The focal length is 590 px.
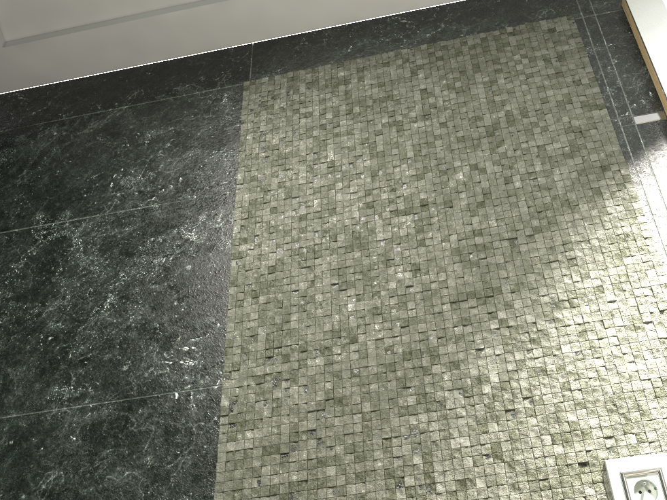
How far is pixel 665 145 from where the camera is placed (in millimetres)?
1398

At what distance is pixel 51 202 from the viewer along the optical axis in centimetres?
191

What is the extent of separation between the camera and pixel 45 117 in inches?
83.7

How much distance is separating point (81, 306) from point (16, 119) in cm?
85

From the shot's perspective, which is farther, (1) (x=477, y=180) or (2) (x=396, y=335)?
(1) (x=477, y=180)

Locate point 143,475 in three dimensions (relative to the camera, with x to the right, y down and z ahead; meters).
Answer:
(-0.41, 0.49, 1.39)

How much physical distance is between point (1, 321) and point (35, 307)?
3.7 inches

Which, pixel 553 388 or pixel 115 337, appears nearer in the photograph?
pixel 553 388

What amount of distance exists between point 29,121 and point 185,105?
559 mm

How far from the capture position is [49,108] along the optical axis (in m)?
2.15

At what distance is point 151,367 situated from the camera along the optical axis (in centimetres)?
152

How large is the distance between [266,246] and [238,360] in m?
0.31

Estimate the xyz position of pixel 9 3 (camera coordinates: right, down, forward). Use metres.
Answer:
(-0.98, -0.75, 1.98)

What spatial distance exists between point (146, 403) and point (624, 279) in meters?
1.14

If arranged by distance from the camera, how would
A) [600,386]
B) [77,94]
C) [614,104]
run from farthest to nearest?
[77,94]
[614,104]
[600,386]

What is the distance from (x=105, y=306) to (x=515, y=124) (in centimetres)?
119

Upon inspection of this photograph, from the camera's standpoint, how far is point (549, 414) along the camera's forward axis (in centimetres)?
117

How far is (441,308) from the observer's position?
4.47 feet

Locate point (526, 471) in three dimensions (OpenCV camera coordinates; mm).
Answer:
(380, 440, 1137)

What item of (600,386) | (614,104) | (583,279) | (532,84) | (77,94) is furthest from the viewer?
(77,94)

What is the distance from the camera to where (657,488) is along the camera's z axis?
1.04 m

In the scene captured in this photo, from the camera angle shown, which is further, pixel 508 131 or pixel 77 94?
pixel 77 94

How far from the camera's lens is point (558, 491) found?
110 centimetres
